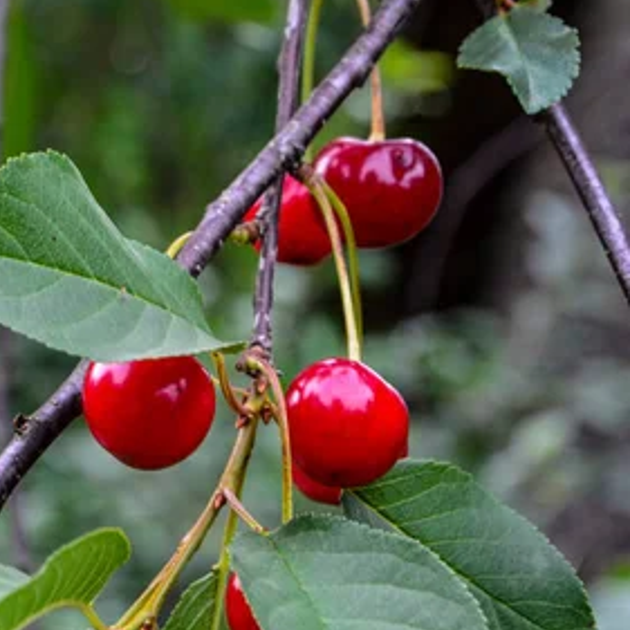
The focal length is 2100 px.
What's the camera's distance to the red cherry seen at [149, 409]? No need to be exact. Use a full sentence.
Answer:
From the lens, the red cherry seen at [149, 409] is about 12 inches away.
What's the camera's distance to point [310, 590]? No need to be exact. Use a full sentence.
Answer:
From the lens, point [310, 590] is about 11 inches away.
What's the camera's distance to point [43, 270]? No need to be exact. Use a full sentence.
Answer:
From the lens, point [43, 270] is about 12 inches away.
What's the camera's distance to the green leaf seen at [61, 267]? No need to be exact. Use a full sentence.
Answer:
From the lens, the green leaf seen at [61, 267] is about 12 inches away.
What's the camera's distance to point [476, 563]? No need to be exact. Use a full sentence.
Answer:
From the lens, point [476, 563] is about 12 inches away.
What's the camera's distance to point [265, 575]? No need to be exact. Use a full sentence.
Answer:
From the lens, point [265, 575] is about 11 inches away.
Judging from the image, how far is the green leaf seen at [61, 267] from the red cherry seen at [149, 409]? No need to be exact. Use a full sentence.
Answer:
The vector from the green leaf seen at [61, 267] to the red cherry seen at [149, 409] has a length of 1 inch.
